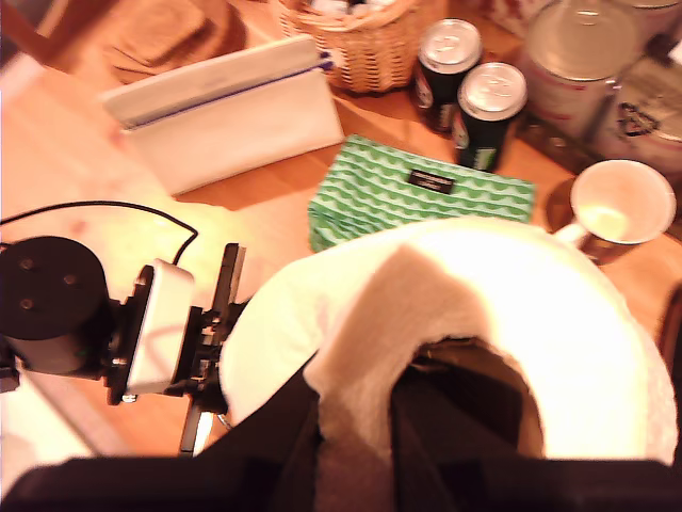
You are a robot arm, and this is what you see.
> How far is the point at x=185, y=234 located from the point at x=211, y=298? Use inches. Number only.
3.5
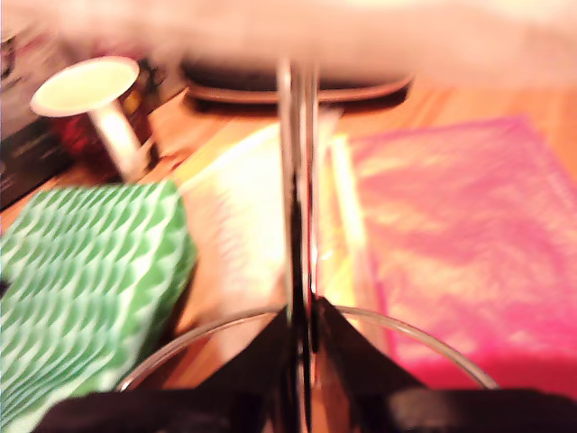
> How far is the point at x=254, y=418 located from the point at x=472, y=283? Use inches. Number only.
8.7
